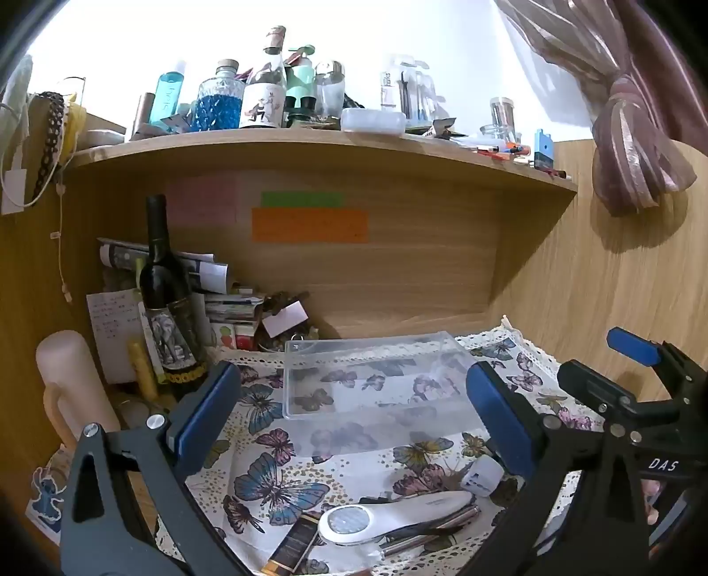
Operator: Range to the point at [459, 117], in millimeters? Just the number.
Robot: 481
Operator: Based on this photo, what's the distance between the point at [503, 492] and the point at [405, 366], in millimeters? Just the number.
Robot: 284
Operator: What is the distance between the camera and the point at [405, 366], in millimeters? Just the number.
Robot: 458
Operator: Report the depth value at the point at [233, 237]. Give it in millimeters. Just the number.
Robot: 446
